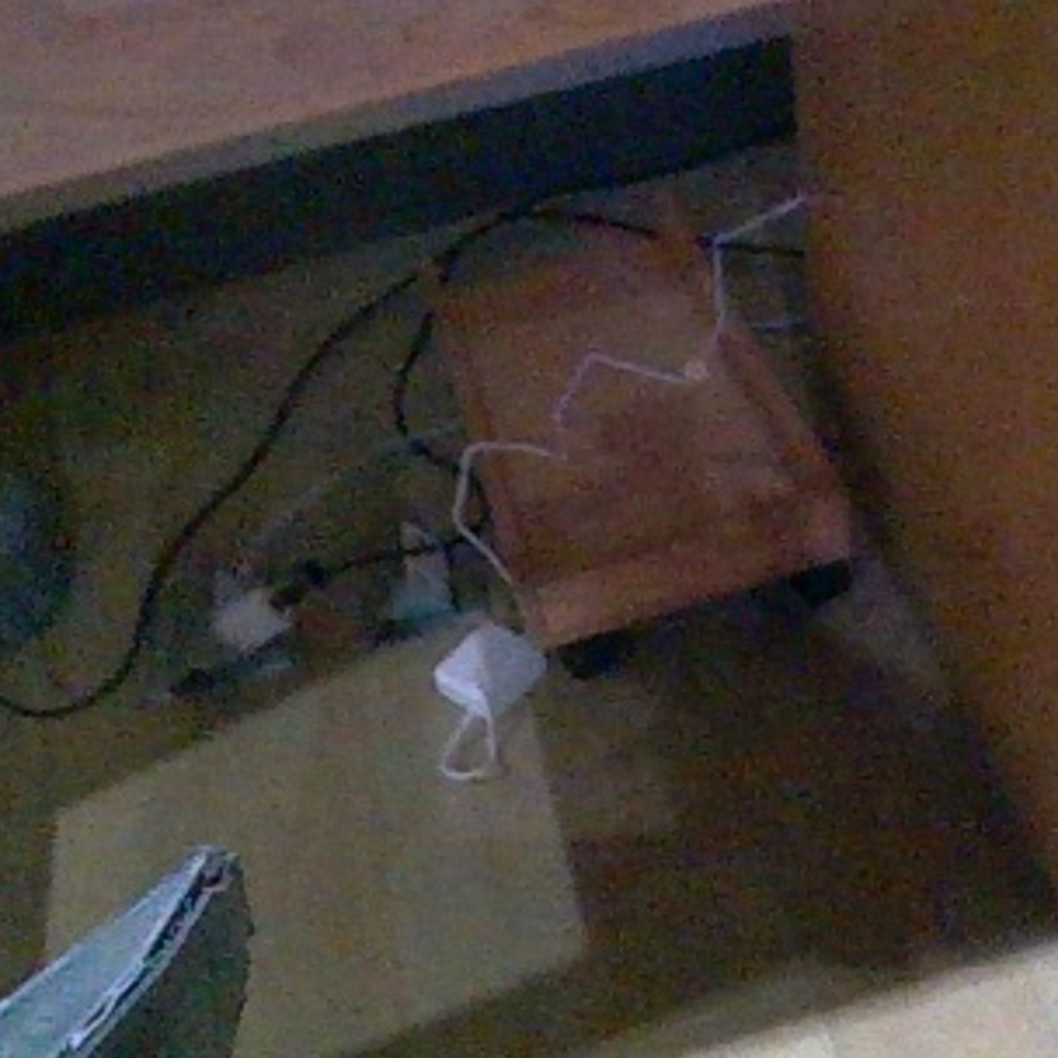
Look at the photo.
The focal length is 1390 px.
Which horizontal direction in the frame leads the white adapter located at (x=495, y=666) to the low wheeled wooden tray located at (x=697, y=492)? right
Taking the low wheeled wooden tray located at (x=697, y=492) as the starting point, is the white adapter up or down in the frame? down
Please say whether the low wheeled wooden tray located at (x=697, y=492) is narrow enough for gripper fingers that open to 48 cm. yes
